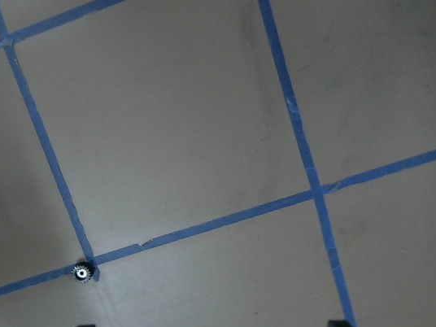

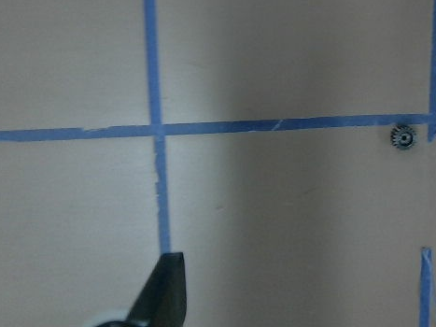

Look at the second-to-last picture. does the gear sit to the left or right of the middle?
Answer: Left
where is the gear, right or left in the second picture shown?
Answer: Right
